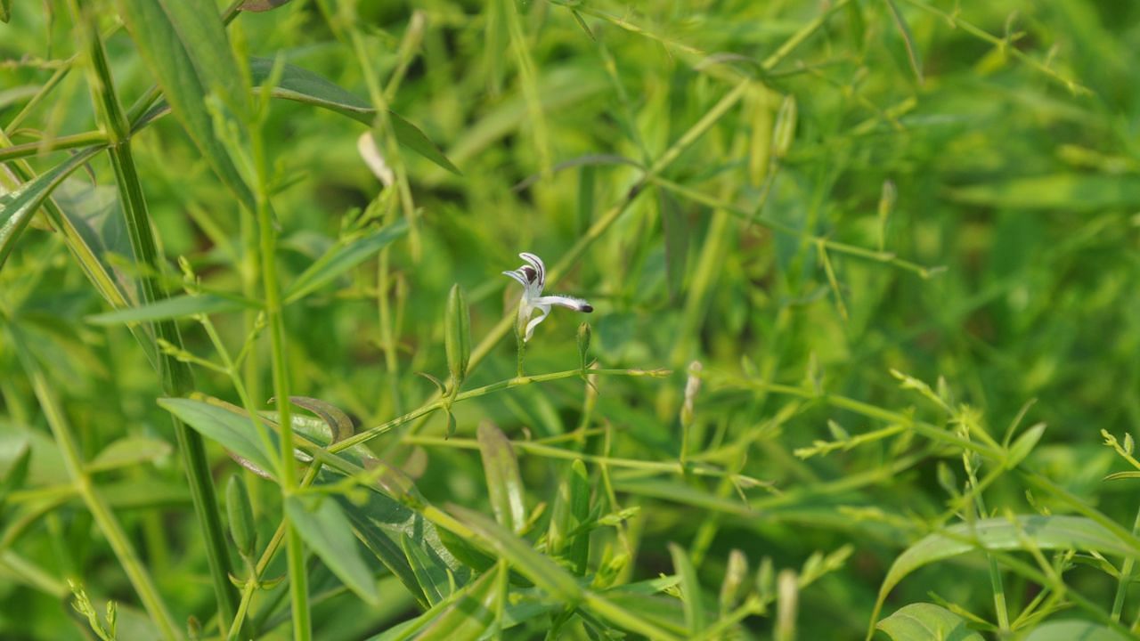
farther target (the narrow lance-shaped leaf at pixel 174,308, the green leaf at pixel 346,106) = green leaf
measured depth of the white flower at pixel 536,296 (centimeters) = 29.3
